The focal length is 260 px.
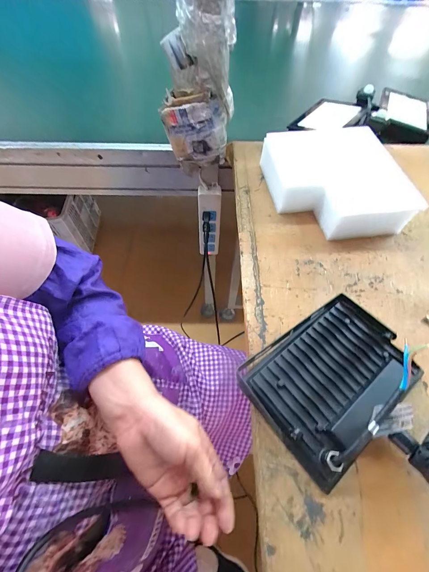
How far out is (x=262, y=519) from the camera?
23.7 centimetres

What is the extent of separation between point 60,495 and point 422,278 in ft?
1.729

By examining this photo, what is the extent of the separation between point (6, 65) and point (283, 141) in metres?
0.679

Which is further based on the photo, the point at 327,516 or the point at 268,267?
the point at 268,267

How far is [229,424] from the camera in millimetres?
466

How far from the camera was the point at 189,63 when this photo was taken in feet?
1.534

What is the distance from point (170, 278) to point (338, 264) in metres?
1.541

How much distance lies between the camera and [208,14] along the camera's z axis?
1.214 ft

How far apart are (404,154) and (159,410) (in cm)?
71.9

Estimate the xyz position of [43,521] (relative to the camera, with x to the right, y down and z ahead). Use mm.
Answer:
(-156, 215, 234)

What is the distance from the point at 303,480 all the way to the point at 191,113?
0.577 m

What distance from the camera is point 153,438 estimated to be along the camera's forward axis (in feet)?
0.788

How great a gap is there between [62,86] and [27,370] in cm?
75.1

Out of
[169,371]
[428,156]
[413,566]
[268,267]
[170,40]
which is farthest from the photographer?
[428,156]

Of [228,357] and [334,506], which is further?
[228,357]

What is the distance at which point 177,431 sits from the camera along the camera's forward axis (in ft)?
0.789

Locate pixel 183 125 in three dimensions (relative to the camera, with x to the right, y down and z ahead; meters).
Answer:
(-0.058, -0.306, 0.489)

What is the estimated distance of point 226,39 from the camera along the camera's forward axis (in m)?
0.403

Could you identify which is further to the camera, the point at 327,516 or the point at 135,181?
the point at 135,181

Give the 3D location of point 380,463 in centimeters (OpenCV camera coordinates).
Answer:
(16.9, 18.1, 26.1)

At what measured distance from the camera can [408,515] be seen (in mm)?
242

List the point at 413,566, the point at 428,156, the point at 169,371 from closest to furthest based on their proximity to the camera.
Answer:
the point at 413,566
the point at 169,371
the point at 428,156

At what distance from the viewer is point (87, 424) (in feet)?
0.933
